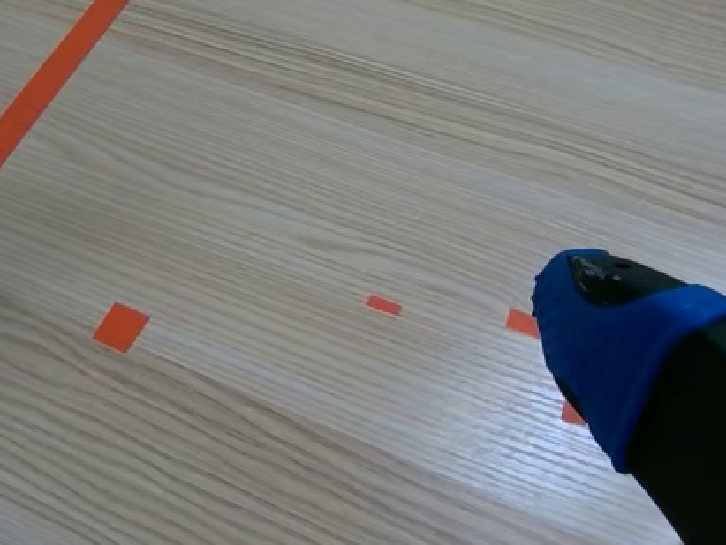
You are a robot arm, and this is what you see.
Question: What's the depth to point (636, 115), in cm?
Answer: 37.1cm

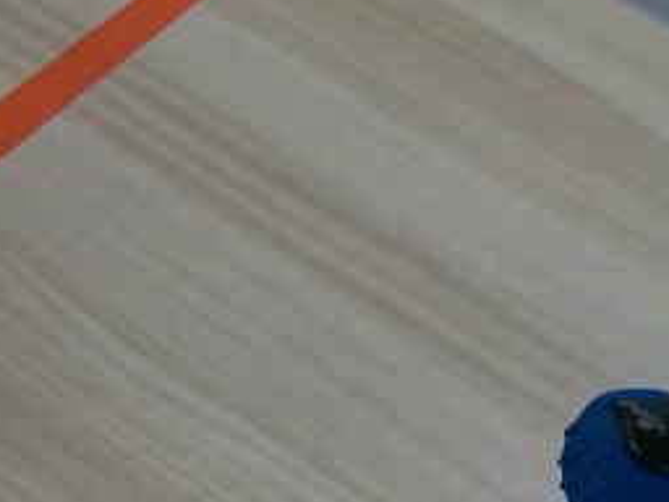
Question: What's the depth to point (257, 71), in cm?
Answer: 41.7cm

